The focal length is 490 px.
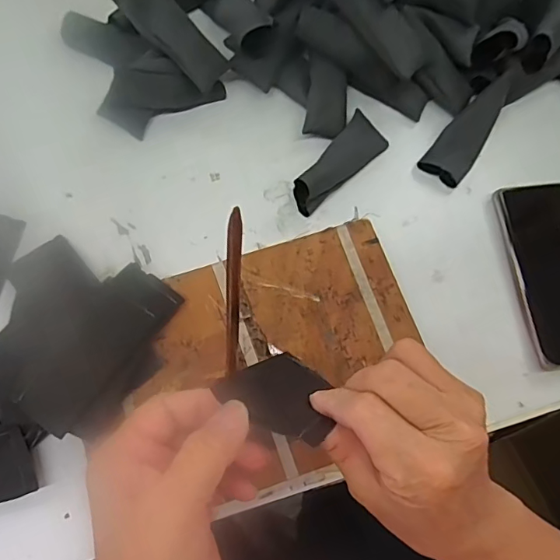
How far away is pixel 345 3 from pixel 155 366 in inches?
13.19

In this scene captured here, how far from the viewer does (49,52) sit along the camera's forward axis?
1.895ft

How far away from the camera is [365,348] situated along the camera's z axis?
386 mm

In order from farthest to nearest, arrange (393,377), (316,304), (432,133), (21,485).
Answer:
1. (432,133)
2. (316,304)
3. (21,485)
4. (393,377)

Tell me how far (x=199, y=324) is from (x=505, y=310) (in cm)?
26.0

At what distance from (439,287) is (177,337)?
8.94 inches

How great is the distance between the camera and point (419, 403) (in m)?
0.208

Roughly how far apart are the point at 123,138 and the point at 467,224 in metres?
0.318

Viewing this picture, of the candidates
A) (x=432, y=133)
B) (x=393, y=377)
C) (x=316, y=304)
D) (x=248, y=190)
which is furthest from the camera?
(x=432, y=133)

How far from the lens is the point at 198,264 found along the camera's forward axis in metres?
0.406

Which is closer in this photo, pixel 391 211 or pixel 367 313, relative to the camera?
pixel 367 313

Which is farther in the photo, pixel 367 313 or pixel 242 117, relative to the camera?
pixel 242 117

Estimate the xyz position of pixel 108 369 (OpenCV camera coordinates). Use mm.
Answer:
(-127, 68, 342)

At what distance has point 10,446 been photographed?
318 millimetres

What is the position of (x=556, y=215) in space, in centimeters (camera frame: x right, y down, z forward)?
(23.8, -5.1, 45.9)

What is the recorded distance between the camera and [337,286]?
404 mm

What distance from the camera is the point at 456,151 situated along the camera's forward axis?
465 mm

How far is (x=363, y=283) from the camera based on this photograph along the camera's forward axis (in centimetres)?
40.8

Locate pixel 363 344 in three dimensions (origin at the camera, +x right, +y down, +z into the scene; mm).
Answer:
(64, 54, 388)

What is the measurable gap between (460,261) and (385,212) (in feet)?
0.256

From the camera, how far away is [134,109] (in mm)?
434

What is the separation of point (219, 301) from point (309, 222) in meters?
0.113

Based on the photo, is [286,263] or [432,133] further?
[432,133]
